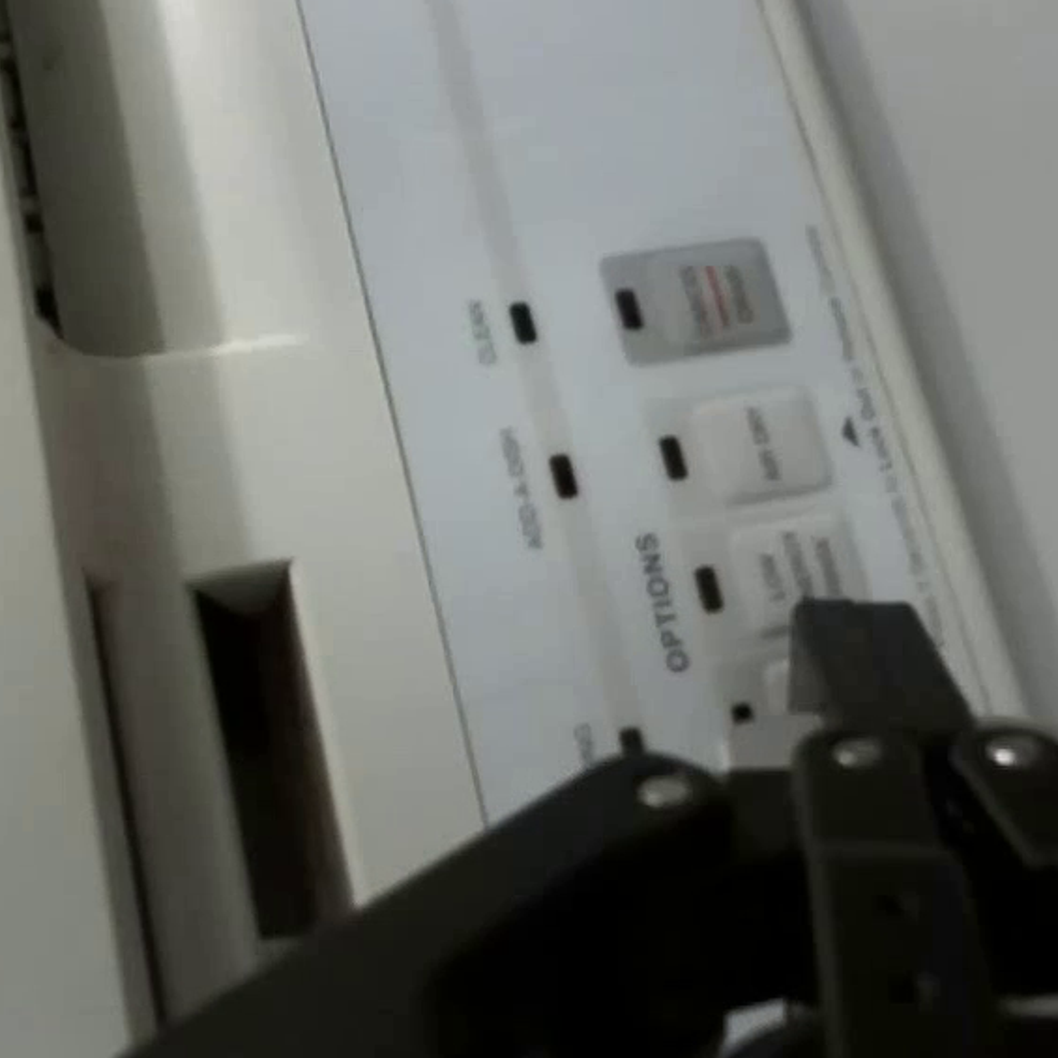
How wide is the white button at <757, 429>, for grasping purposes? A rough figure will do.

Approx. 2 centimetres.

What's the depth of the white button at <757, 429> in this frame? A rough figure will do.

Approx. 19 centimetres.

